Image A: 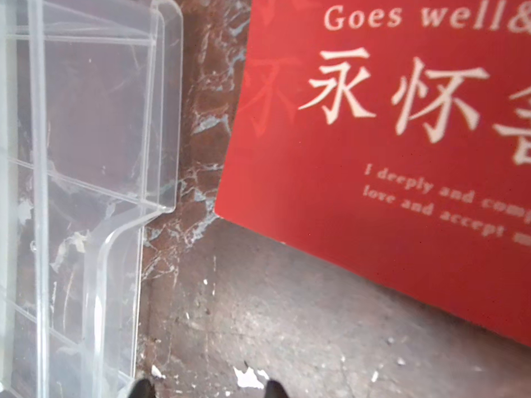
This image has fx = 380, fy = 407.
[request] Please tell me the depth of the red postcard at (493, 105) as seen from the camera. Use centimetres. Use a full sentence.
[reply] From the viewpoint of this photo, the red postcard at (493, 105) is 10.4 cm away.
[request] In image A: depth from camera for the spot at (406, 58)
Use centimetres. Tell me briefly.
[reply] The spot at (406, 58) is at a depth of 11.0 cm.
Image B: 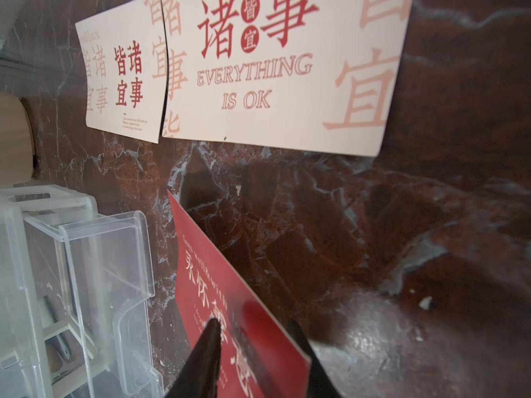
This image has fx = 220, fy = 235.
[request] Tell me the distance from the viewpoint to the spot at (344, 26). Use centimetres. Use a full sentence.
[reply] The image puts the spot at (344, 26) at a depth of 9.6 cm.
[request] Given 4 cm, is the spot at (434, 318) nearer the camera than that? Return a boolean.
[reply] False
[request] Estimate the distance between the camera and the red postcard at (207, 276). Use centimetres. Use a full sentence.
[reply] Measured from the camera, the red postcard at (207, 276) is 11.8 cm away.
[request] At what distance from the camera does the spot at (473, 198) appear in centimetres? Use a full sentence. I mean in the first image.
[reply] In camera coordinates, the spot at (473, 198) has a depth of 10.9 cm.
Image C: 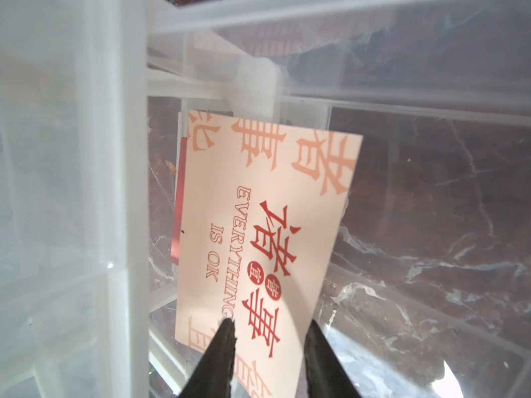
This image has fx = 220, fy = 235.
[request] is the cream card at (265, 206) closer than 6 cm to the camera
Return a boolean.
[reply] False
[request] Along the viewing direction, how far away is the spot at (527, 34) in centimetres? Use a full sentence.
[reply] The distance between the lens and the spot at (527, 34) is 10.6 cm.
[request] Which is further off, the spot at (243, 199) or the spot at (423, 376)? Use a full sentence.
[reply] Between the spot at (243, 199) and the spot at (423, 376), the more distant from the lens is the spot at (423, 376).
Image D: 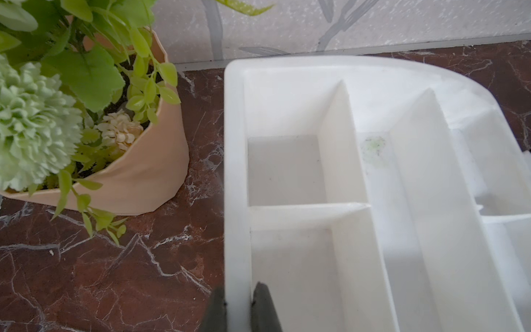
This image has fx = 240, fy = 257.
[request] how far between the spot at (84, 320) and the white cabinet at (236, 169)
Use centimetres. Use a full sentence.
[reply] Measured point to point, the spot at (84, 320) and the white cabinet at (236, 169) are 35.4 cm apart.
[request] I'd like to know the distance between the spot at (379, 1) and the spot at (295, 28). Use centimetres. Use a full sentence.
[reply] The distance from the spot at (379, 1) to the spot at (295, 28) is 14.2 cm.
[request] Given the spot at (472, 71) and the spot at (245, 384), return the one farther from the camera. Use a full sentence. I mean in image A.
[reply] Between the spot at (472, 71) and the spot at (245, 384), the more distant from the lens is the spot at (245, 384).
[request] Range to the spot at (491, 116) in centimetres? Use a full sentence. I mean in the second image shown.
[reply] The spot at (491, 116) has a depth from the camera of 7.9 cm.
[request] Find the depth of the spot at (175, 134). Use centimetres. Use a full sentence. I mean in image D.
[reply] From the look of it, the spot at (175, 134) is 26.6 cm from the camera.
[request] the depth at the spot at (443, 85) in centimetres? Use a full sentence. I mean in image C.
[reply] The z-distance from the camera to the spot at (443, 85) is 12.5 cm.
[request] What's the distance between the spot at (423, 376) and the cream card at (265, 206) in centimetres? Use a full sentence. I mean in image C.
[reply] A straight line from the spot at (423, 376) to the cream card at (265, 206) would be 15.3 cm long.
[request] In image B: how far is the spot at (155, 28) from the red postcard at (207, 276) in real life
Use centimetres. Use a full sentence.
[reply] The distance from the red postcard at (207, 276) to the spot at (155, 28) is 16.5 cm.
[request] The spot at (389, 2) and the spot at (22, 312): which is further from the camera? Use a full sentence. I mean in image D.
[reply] In terms of distance to the camera, between the spot at (389, 2) and the spot at (22, 312) the larger belongs to the spot at (389, 2).
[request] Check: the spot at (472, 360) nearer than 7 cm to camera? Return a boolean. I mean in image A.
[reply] False
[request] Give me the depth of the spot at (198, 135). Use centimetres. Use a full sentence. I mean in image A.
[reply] The spot at (198, 135) appears at a camera distance of 14.5 cm.
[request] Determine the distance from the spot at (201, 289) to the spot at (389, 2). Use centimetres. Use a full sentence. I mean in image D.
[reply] Measured in 3D, the distance from the spot at (201, 289) to the spot at (389, 2) is 52.2 cm.
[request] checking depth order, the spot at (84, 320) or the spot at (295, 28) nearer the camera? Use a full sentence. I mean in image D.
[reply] From the camera's viewpoint, the closer of the spot at (84, 320) and the spot at (295, 28) is the spot at (84, 320).
